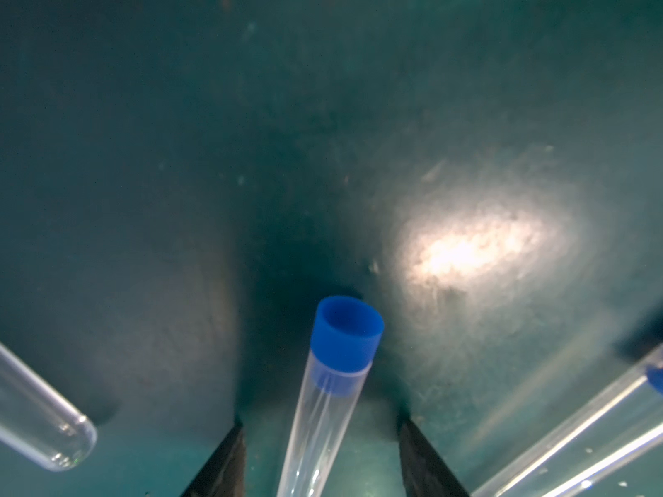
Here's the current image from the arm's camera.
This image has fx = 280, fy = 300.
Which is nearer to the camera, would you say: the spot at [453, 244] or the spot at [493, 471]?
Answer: The spot at [453, 244].
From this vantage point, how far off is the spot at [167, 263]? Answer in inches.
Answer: 2.5 inches.
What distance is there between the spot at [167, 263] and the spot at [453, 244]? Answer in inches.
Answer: 2.6 inches.
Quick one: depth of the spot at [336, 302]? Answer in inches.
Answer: 2.7 inches.
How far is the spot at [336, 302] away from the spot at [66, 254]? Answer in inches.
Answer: 2.5 inches.
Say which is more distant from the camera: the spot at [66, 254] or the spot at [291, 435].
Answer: The spot at [291, 435].
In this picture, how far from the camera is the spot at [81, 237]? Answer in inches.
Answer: 2.4 inches.
